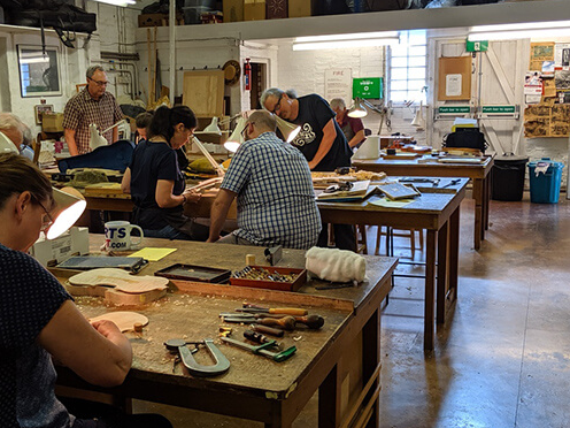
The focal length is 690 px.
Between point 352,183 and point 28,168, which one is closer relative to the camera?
point 28,168

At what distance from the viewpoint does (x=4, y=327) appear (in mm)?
1602

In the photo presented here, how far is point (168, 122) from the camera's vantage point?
4.35m

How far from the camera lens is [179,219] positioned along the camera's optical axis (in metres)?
4.58

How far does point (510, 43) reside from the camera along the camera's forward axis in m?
11.0

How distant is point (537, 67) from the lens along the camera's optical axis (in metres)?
11.0

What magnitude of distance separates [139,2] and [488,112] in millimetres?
5911

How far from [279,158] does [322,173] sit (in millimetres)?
2023

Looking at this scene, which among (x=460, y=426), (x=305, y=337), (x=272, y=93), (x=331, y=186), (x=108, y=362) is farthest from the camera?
(x=272, y=93)

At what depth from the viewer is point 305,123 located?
608cm

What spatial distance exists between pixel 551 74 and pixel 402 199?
7360 mm

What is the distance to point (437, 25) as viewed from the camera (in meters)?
9.57

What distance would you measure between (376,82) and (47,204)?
33.6 feet

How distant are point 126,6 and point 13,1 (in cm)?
311

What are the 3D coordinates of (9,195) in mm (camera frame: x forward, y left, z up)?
(1831, 748, 51)

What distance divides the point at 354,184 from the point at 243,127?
923 mm

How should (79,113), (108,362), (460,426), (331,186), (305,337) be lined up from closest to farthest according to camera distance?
(108,362), (305,337), (460,426), (331,186), (79,113)

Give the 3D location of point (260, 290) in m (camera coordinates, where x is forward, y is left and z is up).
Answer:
(2.53, 0.09, -0.28)

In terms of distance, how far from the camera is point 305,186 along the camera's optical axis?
3.95m

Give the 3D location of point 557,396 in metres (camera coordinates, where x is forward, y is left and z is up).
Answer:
(3.82, -1.46, -0.98)

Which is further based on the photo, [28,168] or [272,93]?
[272,93]

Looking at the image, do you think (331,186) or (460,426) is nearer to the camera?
(460,426)

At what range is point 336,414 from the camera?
236 cm
